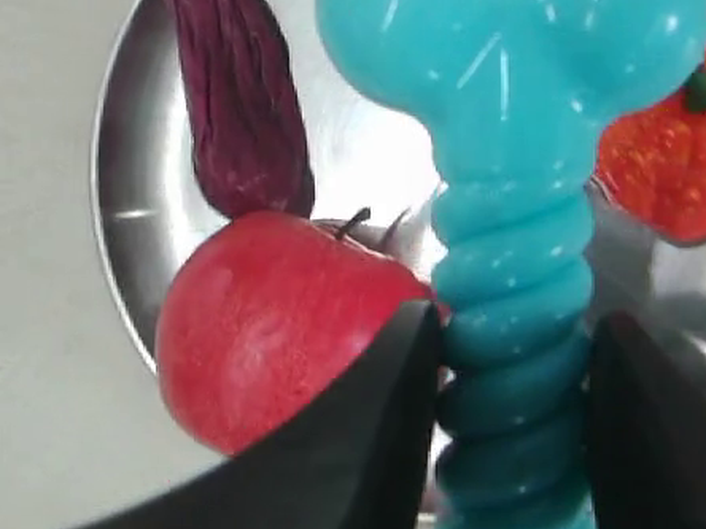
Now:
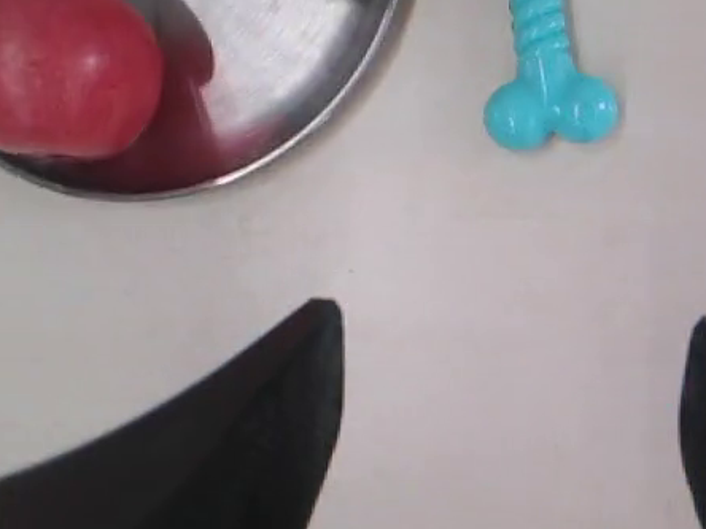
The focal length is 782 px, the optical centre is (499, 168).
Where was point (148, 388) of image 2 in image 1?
out of view
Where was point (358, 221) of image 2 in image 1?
out of view
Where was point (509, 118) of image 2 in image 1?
out of view
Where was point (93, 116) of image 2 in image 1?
hidden
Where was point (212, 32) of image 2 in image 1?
hidden
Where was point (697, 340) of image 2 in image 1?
on the gripper
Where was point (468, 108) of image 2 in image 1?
out of view
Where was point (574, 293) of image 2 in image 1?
out of view
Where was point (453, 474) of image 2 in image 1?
out of view
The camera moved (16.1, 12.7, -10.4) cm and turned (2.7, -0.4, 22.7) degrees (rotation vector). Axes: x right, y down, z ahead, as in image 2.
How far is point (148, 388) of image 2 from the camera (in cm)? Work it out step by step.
In image 1: out of view, so can't triangulate
Estimated depth: about 38.2 cm
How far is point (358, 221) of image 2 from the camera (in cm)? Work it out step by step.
In image 1: out of view, so can't triangulate
Estimated depth: about 38.1 cm
